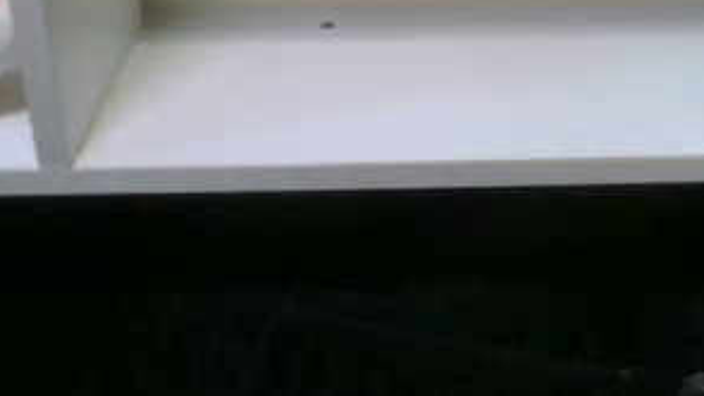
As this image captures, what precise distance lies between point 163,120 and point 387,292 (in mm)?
138

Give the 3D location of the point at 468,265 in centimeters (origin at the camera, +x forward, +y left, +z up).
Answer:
(40.9, -5.9, -3.4)

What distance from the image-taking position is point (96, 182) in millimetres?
310

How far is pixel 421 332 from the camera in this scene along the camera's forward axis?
367mm

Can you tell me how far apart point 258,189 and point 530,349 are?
143 mm

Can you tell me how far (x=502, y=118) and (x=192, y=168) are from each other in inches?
5.42

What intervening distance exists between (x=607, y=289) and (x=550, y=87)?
0.339 ft

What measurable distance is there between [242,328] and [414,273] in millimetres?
93

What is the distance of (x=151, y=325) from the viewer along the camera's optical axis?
0.369 metres

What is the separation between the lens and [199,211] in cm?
44.9

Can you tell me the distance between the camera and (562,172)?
32.3cm

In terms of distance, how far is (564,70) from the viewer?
39.2 centimetres

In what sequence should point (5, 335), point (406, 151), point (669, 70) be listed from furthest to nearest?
point (669, 70)
point (5, 335)
point (406, 151)

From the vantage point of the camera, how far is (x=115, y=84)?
373 mm

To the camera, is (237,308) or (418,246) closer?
(237,308)

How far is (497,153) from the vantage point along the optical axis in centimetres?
32.2

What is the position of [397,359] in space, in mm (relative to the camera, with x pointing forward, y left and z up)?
(353, -19, -70)

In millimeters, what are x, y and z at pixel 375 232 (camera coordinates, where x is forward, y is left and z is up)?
(434, -12, -18)

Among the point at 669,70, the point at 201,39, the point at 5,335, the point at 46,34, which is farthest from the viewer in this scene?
the point at 201,39

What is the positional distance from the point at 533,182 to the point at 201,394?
164 mm

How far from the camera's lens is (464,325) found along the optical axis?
1.223 feet

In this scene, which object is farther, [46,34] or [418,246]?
[418,246]

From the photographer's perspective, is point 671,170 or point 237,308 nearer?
point 671,170
